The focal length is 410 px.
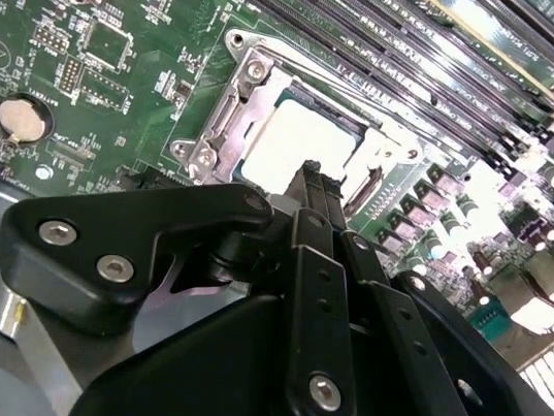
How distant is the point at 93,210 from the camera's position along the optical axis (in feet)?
0.268

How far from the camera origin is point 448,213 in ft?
0.689

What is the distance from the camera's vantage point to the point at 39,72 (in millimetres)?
178

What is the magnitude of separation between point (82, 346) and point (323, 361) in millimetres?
40

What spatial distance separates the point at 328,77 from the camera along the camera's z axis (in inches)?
6.87

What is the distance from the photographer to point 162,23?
167 millimetres

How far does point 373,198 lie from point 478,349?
0.383 ft

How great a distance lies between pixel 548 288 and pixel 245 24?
194 millimetres

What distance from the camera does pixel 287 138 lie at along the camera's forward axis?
18.1 centimetres

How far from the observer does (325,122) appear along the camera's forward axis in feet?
0.577

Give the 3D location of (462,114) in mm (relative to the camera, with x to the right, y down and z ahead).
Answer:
(82, -42, 181)

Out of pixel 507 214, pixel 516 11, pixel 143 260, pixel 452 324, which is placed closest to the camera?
pixel 143 260

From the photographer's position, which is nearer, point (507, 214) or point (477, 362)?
point (477, 362)

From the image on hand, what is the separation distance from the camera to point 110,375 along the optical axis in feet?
0.192

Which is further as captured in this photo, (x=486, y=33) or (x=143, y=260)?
(x=486, y=33)

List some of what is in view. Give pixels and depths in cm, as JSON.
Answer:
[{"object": "socket", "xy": [293, 145], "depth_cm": 18.2}]

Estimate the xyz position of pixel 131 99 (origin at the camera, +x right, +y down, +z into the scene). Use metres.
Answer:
(-0.065, -0.048, 0.183)
